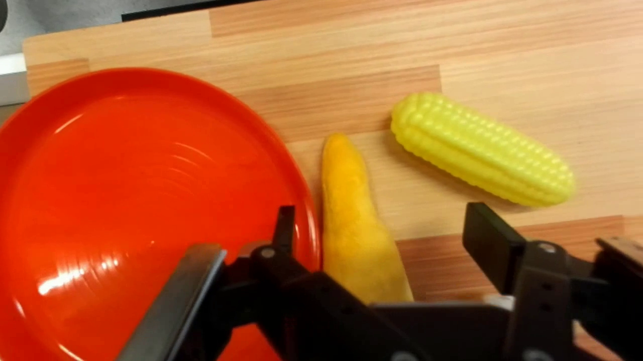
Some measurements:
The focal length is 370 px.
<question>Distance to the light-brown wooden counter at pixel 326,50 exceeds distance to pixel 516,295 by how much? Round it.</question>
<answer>12 cm</answer>
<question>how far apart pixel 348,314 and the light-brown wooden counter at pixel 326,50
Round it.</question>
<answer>16 cm</answer>
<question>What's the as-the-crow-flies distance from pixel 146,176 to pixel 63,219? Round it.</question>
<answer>5 cm</answer>
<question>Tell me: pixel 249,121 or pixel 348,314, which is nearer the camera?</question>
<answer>Pixel 348,314</answer>
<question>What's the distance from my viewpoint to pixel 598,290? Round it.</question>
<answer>11 cm</answer>
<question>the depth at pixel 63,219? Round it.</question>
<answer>20 cm</answer>
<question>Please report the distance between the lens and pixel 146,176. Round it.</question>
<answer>20 cm</answer>
